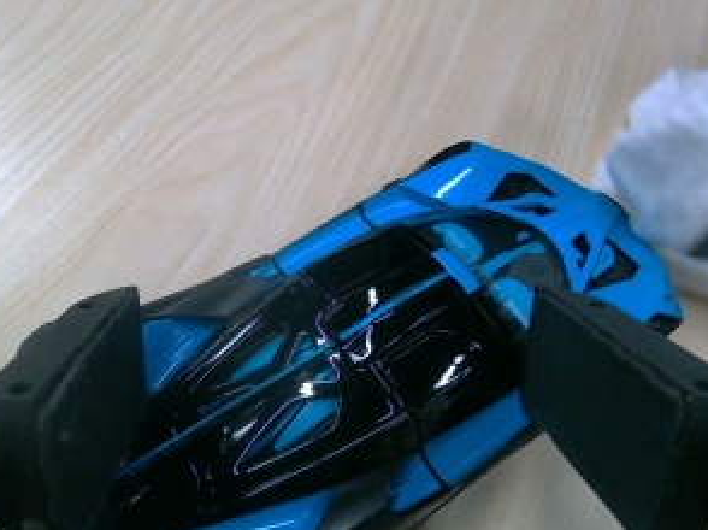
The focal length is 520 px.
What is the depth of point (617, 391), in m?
0.07
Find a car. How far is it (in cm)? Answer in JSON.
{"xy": [335, 362], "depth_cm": 8.6}
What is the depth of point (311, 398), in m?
0.08
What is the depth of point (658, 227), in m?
0.13
